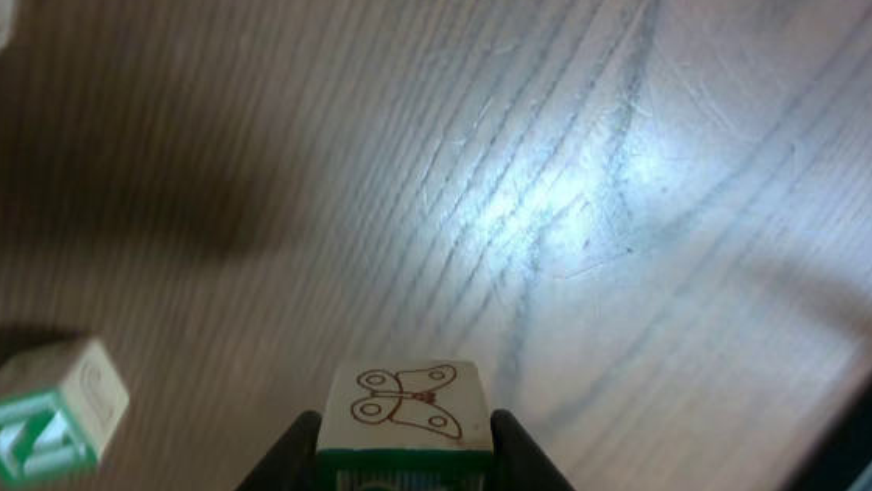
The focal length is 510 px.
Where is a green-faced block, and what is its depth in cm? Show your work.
Pixel: (407, 451)
Opposite edges: (318, 452), (492, 452)
Apparent span = 492 - 318 = 174 px
Physical span ≈ 2.6 cm
Depth = focal length · physical span / apparent span = 510 · 2.6 / 174 = 7.6 cm
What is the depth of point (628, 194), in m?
0.18
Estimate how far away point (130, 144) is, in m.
0.15
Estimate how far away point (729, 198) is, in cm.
19.2
